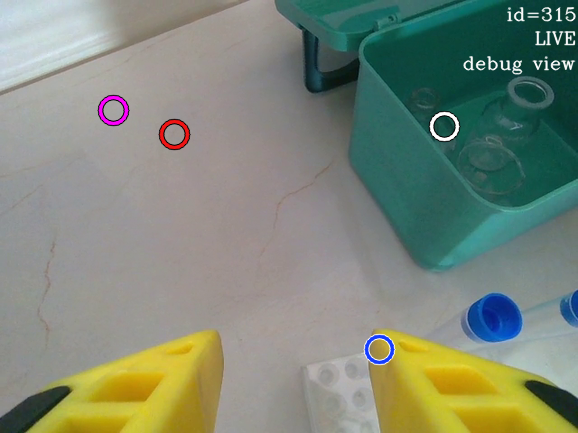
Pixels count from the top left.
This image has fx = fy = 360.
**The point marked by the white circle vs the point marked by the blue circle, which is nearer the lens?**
point marked by the blue circle

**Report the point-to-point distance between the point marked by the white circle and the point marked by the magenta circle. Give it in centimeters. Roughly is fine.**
34

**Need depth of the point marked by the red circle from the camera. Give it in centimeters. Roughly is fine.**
37

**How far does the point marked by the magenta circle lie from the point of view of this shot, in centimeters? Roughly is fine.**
39

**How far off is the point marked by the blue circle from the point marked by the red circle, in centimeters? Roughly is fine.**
34

